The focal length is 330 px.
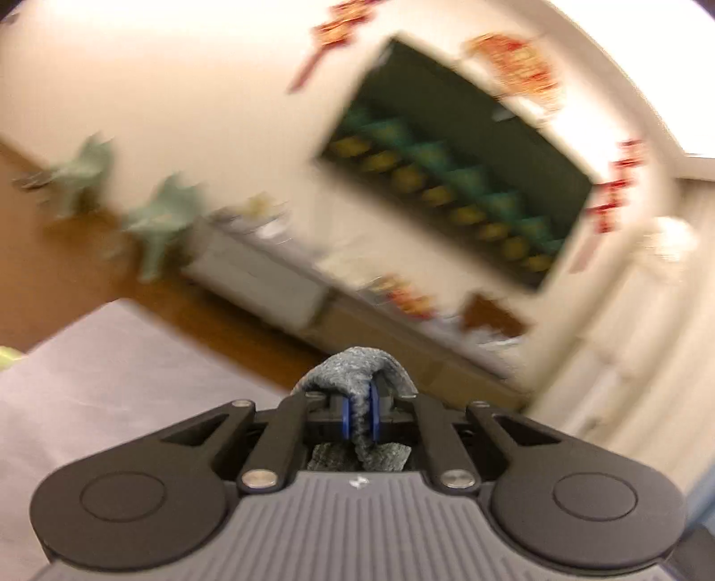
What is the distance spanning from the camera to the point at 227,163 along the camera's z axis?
1601 mm

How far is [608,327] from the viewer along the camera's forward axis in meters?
1.478

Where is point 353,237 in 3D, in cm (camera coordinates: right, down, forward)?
(-2.8, -35.0, 168.3)

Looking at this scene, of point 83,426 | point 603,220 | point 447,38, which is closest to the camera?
point 83,426

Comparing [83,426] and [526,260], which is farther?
[526,260]

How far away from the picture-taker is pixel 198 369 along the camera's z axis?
46.5cm

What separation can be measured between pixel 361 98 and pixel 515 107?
81.3 cm

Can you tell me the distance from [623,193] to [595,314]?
0.779m

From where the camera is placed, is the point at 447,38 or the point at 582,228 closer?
the point at 447,38

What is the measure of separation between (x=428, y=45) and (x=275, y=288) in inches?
58.66

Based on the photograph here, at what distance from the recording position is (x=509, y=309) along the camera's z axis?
5.541 feet

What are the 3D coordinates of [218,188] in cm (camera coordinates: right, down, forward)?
(-77.9, -65.4, 164.8)

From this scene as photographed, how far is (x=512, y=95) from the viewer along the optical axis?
53.47 inches

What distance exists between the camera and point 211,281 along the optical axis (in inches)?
59.67

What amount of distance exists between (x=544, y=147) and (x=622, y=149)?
2.147ft

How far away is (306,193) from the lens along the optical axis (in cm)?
162.7

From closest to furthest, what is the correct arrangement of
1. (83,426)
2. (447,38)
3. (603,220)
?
(83,426) < (447,38) < (603,220)

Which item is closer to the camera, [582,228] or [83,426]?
[83,426]

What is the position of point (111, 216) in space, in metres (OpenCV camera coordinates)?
(-1.569, -0.573, 1.626)

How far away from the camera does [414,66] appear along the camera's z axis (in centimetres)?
130.8

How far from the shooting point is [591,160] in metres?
1.431

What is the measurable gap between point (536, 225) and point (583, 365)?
852 mm

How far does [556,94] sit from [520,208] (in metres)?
0.743
